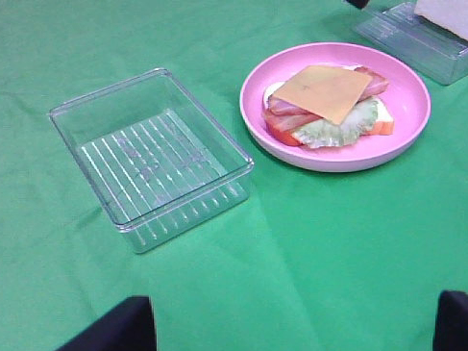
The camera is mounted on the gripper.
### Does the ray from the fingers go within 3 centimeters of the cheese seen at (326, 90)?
nope

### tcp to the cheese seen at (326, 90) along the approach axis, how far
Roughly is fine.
43 centimeters forward.

